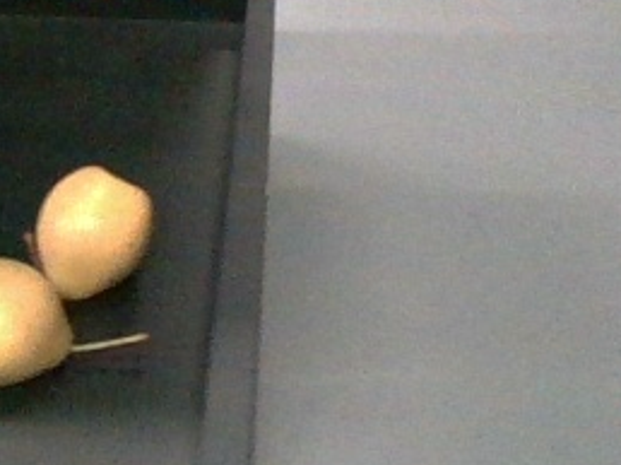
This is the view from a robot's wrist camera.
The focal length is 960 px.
The z-distance from the camera to the surface at 237,271 is 61 cm.
The nearer to the camera, of the surface at 123,333 and the surface at 227,360, is the surface at 227,360.
The distance between the camera and the surface at 54,430 comes out to 59 cm.
distance from the surface at 237,271 to the surface at 227,360 is roughly 7 cm
The surface at 123,333 lies at a distance from the surface at 54,430 of about 9 cm.
